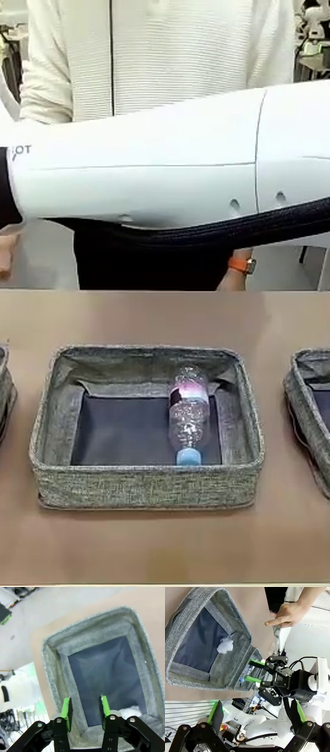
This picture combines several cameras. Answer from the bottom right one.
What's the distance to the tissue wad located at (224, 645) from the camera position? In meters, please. 0.449 m.
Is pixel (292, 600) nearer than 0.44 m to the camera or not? Nope.
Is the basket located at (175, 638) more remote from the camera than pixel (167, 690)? Nope.
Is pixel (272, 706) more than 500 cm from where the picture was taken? Nope.
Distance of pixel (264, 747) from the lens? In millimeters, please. 83 mm.
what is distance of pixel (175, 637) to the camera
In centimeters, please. 19.7 cm.
